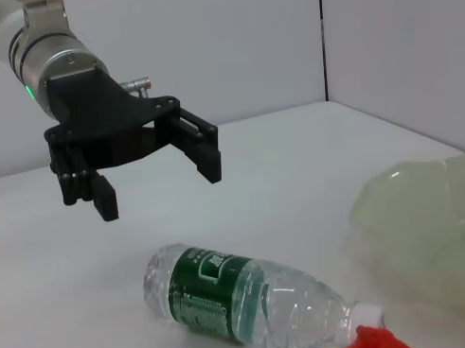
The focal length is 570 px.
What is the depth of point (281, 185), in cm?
67.8
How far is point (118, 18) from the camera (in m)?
0.856
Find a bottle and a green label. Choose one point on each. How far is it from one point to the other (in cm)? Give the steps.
Bottle: at (263, 304), depth ≈ 39.6 cm
Green label: at (205, 275), depth ≈ 41.5 cm
Difference in the image plane ≈ 4.2 cm
Depth difference = 41.5 - 39.6 = 1.9 cm
Total distance = sqrt(difference in the image plane^2 + depth difference^2) = sqrt(4.2^2 + 1.9^2) = 4.6 cm
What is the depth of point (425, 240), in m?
0.502
